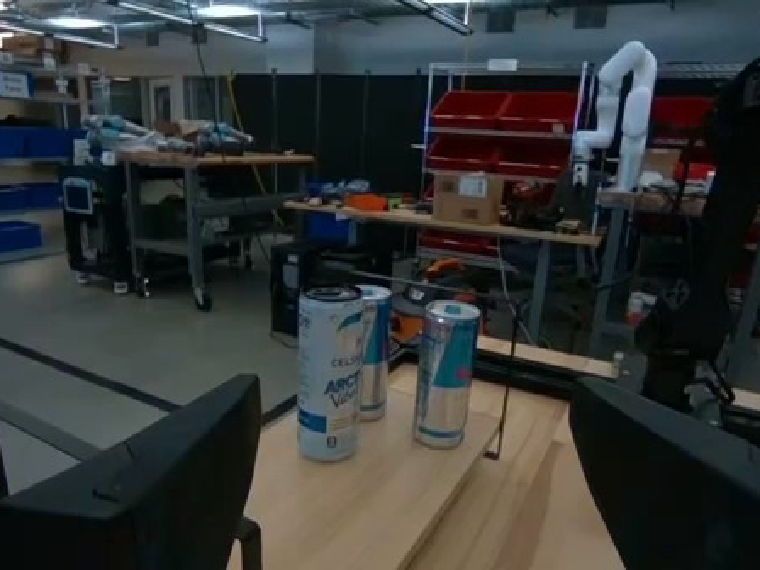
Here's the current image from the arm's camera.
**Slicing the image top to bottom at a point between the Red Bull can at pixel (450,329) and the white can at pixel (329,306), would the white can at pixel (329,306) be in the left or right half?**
left

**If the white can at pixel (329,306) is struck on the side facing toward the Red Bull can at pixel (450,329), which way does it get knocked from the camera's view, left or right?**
left

